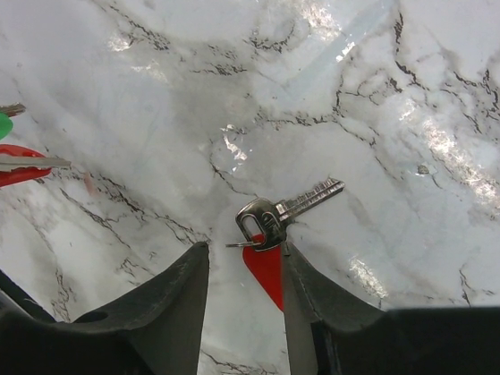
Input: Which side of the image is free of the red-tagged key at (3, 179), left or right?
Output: right
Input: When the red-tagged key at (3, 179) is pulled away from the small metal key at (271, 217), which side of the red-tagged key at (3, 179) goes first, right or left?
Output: left
